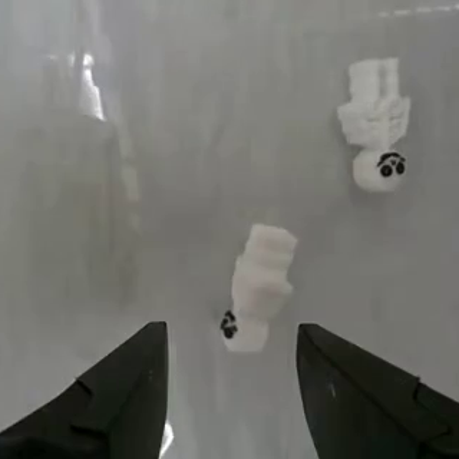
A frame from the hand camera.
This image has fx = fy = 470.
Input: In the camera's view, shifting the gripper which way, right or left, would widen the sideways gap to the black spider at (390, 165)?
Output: left
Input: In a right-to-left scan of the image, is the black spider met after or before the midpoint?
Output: before
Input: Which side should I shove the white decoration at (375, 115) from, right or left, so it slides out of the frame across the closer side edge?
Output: left
